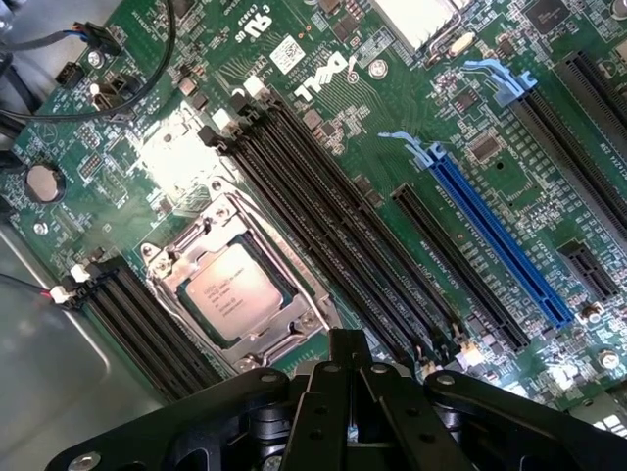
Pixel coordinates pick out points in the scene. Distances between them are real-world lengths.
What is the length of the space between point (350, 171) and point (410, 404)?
11.2 cm

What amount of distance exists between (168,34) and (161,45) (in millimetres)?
14

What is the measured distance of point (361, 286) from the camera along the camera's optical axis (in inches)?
7.25

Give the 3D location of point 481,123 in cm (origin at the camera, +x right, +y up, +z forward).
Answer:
(7.1, 4.9, 16.2)

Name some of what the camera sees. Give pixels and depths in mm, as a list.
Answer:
- green motherboard [412, 108]: 167 mm
- cpu [232, 291]: 196 mm
- metal-framed socket [166, 267]: 203 mm

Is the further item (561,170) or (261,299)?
(261,299)

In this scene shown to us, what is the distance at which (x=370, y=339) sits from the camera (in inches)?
7.59

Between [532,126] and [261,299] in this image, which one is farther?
[261,299]

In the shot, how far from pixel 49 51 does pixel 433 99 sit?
0.21 meters

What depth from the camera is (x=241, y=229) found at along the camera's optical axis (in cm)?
18.7

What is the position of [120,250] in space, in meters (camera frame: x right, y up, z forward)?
(-0.107, -0.006, 0.214)

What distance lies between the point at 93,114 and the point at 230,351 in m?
0.13

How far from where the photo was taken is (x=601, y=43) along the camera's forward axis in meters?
0.15

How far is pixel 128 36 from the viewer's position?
187 mm

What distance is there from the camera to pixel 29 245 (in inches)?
8.93

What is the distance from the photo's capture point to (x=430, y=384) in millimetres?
102

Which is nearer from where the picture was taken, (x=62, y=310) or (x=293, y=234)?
(x=293, y=234)

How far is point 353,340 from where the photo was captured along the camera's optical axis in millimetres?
140
